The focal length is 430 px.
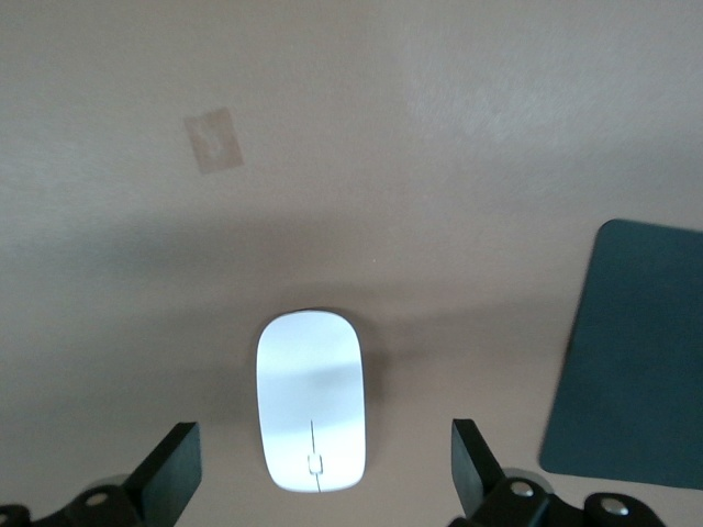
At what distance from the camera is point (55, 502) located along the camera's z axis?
0.261 metres

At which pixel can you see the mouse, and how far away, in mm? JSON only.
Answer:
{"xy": [310, 401], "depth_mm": 232}

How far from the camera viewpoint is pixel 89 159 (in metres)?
0.220

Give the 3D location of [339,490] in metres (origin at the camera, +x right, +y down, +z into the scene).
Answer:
(-0.009, 0.140, 0.268)

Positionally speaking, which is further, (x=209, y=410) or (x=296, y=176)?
(x=209, y=410)

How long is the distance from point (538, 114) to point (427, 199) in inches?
2.87

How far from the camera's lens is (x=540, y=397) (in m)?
0.258

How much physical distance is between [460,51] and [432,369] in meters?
0.175

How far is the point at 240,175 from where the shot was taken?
0.224 meters

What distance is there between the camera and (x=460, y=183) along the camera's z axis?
0.230 meters

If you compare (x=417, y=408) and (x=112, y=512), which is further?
(x=417, y=408)

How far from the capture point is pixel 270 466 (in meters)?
0.241

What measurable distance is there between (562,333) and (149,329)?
0.239 meters

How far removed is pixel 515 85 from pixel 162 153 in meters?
0.188

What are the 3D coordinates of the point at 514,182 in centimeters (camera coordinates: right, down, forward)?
(8.7, -4.6, 23.1)

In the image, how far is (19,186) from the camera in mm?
222

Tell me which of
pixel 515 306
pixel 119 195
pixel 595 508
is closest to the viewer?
pixel 595 508

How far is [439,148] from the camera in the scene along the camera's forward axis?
22.6cm
